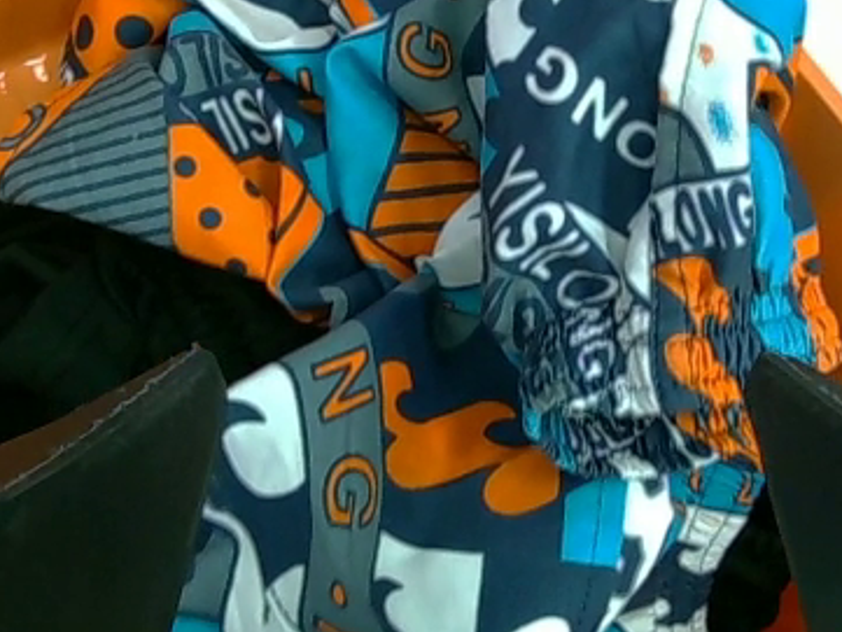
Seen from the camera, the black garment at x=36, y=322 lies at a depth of 27.4 cm.
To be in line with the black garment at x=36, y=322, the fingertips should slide 14.0 cm to the left.
